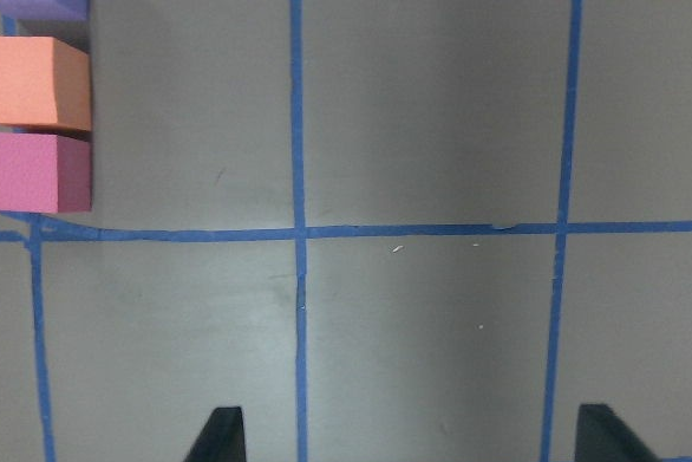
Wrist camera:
- tip-to-orange block offset: left: 26.6cm, up: 13.5cm and forward: 27.7cm
